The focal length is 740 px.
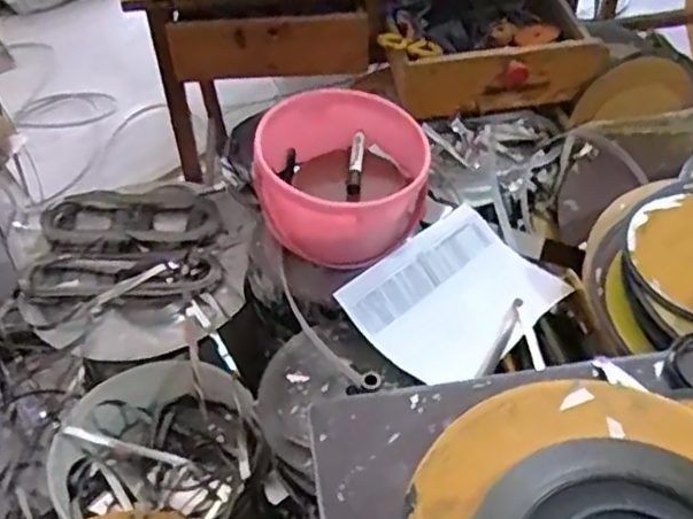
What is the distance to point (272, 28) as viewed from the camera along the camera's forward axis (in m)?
1.21

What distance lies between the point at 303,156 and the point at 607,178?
0.52 m

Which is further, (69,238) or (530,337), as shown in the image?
(69,238)

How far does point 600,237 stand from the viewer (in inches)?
38.36

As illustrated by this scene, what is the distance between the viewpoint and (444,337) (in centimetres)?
92.7

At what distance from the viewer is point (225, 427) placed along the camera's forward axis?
1135 millimetres

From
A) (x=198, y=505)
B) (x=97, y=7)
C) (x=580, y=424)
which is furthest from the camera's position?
(x=97, y=7)

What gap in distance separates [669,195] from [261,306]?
1.961ft

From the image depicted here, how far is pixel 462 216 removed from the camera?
105.4cm

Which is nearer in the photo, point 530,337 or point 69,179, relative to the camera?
point 530,337

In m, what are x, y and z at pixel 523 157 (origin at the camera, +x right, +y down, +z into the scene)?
(0.275, -0.158, 1.140)

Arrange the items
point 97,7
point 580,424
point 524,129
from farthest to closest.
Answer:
point 97,7 → point 524,129 → point 580,424

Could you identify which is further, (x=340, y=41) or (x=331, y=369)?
(x=340, y=41)

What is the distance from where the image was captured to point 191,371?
112.4 cm

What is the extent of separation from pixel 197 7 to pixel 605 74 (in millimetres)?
663

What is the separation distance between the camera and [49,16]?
2131 mm

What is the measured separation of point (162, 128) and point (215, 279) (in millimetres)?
842

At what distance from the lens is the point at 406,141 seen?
104.4 cm

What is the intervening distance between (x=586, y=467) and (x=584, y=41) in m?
0.83

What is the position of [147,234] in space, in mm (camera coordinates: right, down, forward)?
(-331, -41, 1228)

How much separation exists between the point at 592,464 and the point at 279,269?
21.33 inches

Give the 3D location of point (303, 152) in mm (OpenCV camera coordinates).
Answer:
(-59, -150, 1028)

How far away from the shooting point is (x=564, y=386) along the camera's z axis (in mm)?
598
